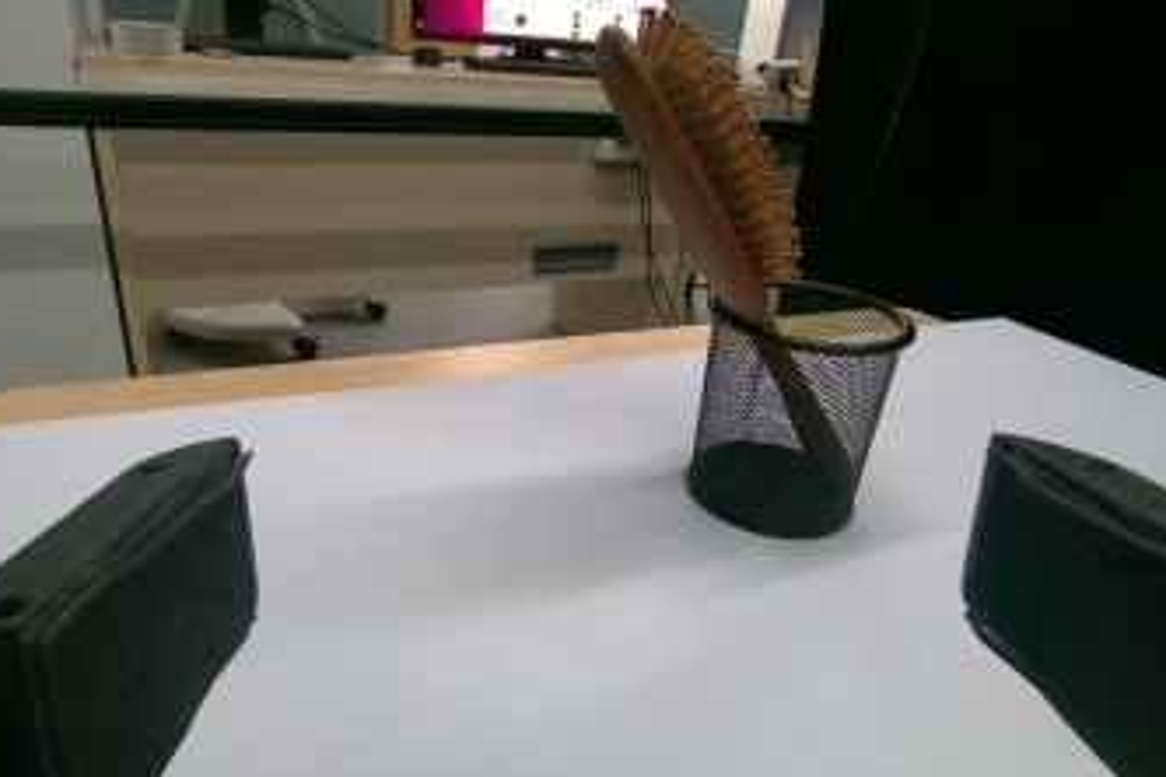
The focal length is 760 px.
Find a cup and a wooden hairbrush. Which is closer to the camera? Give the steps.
Cup: pixel (800, 365), depth ≈ 31.4 cm
Wooden hairbrush: pixel (670, 89), depth ≈ 27.3 cm
Compare the depths: 27.3 < 31.4
Closer to the camera: wooden hairbrush
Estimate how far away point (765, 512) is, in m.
0.35
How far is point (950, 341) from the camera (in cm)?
62.1
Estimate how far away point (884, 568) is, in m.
0.34
